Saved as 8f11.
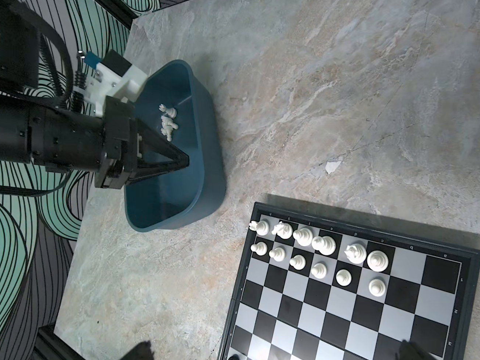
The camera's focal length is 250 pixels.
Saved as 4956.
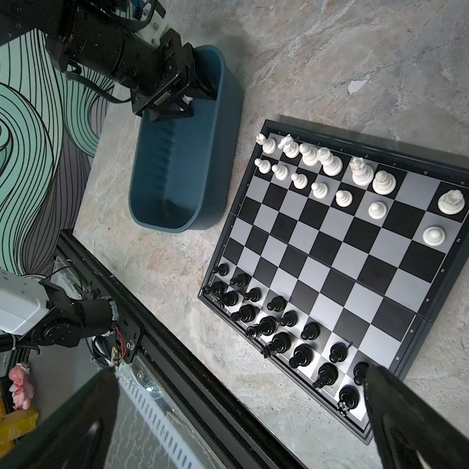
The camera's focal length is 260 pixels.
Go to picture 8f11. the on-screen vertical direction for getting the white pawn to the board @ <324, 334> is down
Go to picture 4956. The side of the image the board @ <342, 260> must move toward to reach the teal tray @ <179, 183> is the left.
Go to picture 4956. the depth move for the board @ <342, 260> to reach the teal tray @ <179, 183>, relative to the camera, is farther
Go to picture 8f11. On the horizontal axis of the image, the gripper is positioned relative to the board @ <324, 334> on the left.
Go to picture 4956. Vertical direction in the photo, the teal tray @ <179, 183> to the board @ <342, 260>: down.
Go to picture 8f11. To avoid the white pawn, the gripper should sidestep left.
